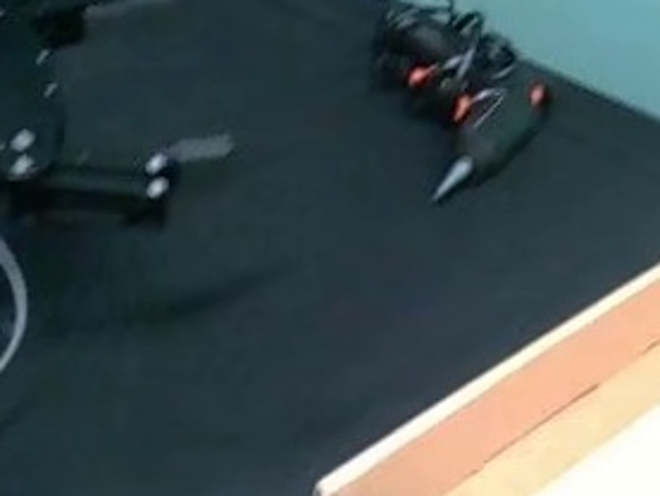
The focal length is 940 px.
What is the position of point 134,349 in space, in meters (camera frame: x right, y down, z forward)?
(-0.080, 0.042, 0.383)

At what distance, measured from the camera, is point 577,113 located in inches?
21.26

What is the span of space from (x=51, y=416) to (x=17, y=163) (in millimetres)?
107

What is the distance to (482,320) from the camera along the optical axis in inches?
15.63

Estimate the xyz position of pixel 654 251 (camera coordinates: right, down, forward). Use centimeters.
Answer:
(14.9, 0.2, 43.4)

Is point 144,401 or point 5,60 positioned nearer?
point 5,60

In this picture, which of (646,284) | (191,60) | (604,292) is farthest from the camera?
(191,60)

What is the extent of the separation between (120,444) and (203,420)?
32 mm

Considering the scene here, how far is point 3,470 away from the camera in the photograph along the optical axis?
1.087 feet

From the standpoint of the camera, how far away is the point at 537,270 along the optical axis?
424 millimetres

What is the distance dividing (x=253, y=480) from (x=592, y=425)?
12.7 cm

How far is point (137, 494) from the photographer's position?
0.32m

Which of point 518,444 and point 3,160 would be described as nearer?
point 3,160

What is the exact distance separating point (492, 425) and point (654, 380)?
0.08m

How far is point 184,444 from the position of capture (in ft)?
1.12

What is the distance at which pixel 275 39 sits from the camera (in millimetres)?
627

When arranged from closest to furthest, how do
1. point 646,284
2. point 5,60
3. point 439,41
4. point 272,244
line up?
point 5,60, point 646,284, point 272,244, point 439,41

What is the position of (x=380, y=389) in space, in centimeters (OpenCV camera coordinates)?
(2.0, 5.6, 36.4)

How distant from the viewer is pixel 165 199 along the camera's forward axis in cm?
31.2

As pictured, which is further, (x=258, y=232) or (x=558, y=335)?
(x=258, y=232)

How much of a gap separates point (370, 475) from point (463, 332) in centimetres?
12.1

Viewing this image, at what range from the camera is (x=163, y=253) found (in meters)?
0.44

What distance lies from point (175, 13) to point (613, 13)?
16.71 inches
